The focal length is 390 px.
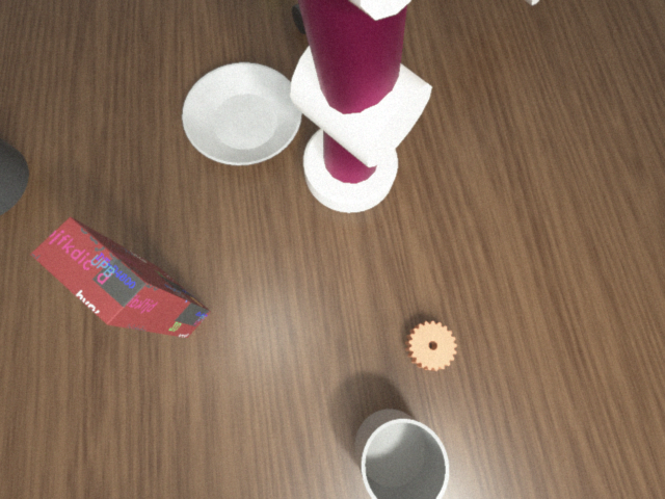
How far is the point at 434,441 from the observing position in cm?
36.6

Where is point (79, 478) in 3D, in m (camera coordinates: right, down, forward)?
(-0.266, 0.241, 0.405)

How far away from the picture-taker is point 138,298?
29.4cm

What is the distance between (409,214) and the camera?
1.633ft

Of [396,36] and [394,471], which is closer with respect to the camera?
[396,36]

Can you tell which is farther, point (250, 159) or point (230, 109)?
point (230, 109)

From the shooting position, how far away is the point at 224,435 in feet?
1.380

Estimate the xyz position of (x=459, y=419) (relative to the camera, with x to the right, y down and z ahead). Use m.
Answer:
(0.142, 0.190, 0.432)

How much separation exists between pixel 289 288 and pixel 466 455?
270mm

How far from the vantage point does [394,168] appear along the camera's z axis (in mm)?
477

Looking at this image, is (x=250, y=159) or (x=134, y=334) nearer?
(x=134, y=334)

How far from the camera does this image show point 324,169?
1.553 ft

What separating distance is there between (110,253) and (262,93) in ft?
1.096

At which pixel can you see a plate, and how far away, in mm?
(241, 113), 528 mm

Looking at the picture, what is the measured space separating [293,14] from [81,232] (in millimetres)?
440

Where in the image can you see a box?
(118, 282)

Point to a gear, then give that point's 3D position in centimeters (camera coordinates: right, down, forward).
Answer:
[437, 349], at (11.8, 11.2, 43.0)

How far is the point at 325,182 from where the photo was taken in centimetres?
46.9

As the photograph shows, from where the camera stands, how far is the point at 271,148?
0.503m

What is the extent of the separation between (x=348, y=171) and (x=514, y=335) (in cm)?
27.6
